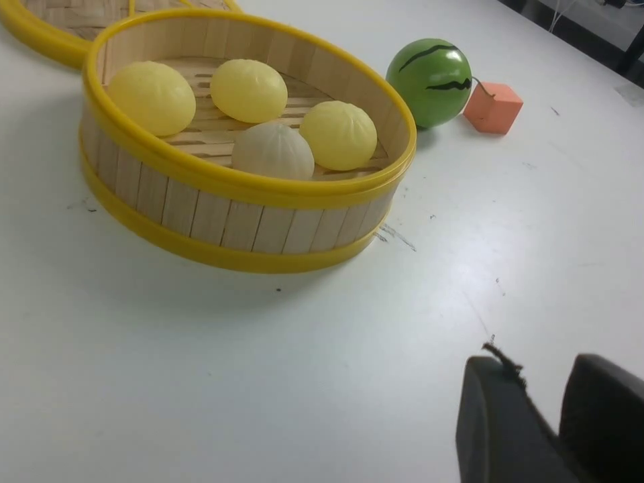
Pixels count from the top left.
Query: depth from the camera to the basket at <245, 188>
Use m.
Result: 0.319 m.
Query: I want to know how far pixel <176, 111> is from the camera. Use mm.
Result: About 371 mm.
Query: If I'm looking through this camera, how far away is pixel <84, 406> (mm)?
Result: Roughly 264 mm from the viewpoint.
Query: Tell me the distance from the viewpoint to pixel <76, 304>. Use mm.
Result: I'd estimate 303 mm.
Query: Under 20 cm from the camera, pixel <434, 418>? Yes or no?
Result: no
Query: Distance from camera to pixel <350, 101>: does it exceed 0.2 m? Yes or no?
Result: yes
